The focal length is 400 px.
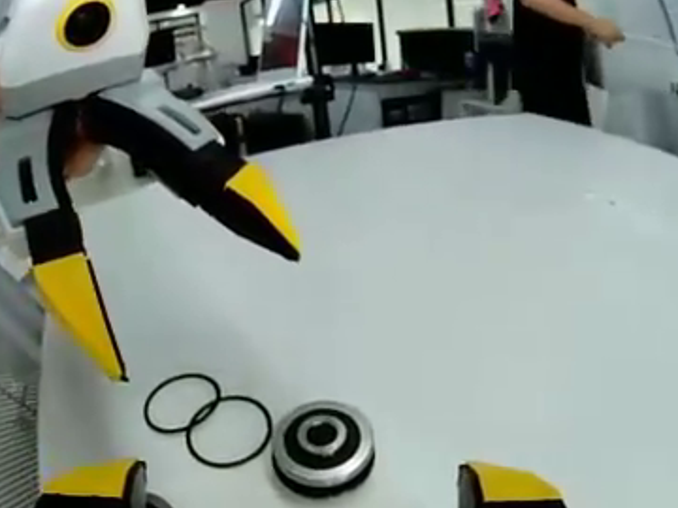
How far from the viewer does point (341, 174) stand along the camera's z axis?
481 millimetres

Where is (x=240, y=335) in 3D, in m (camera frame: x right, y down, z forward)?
(-0.059, 0.049, 0.230)

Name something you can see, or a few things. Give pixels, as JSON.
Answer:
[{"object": "rings", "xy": [230, 429]}]

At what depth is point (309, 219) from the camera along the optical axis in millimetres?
367

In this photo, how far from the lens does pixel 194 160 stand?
164 millimetres

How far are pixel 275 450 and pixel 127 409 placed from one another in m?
0.09

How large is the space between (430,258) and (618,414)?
174 millimetres

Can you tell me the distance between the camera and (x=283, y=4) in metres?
0.69

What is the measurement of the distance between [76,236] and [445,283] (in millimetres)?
218

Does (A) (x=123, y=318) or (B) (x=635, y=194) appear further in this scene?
(B) (x=635, y=194)

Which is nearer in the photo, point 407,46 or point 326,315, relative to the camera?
point 326,315

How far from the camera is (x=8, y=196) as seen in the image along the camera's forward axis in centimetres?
11.5

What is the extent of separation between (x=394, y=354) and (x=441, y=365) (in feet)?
0.09

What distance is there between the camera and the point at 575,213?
34.3 cm

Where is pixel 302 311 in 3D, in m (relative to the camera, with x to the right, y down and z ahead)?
(-0.023, 0.036, 0.247)

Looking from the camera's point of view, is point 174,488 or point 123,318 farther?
point 123,318

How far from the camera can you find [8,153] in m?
0.12

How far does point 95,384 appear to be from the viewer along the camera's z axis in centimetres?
19.3
